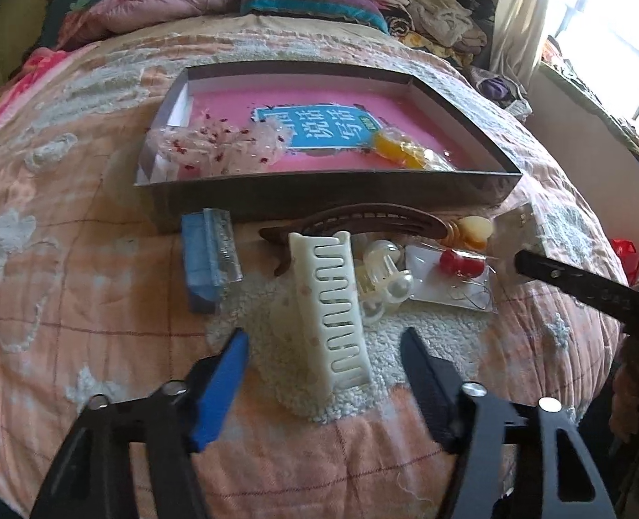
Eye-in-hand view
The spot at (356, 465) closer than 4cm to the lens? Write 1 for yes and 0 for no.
0
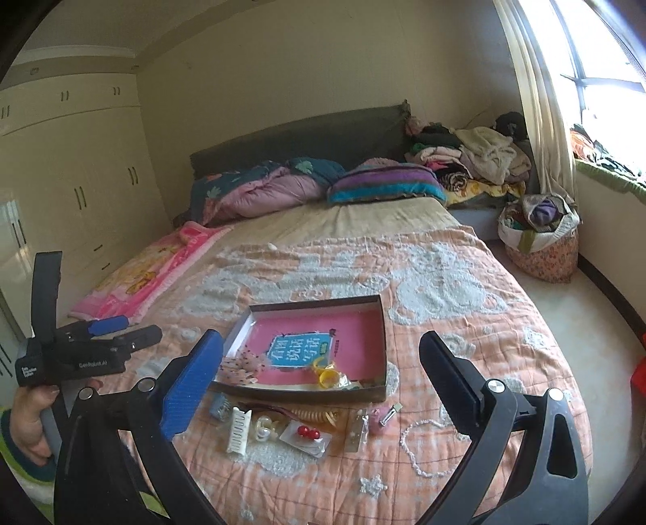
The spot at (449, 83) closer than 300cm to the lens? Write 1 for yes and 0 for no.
1
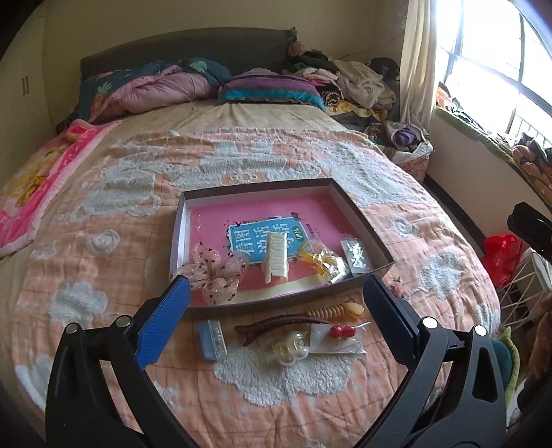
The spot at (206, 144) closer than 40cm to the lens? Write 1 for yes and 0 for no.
0
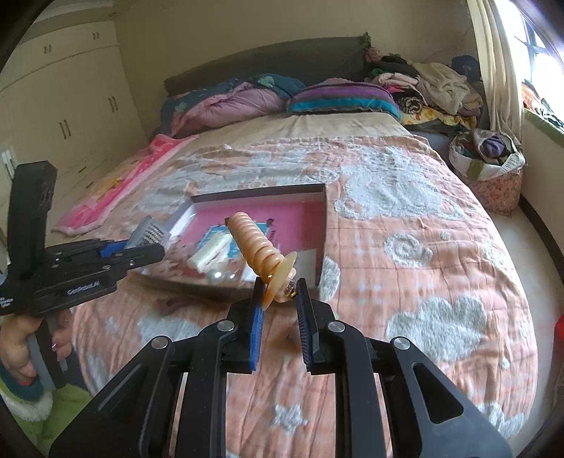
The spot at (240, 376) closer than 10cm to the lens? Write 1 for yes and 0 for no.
0
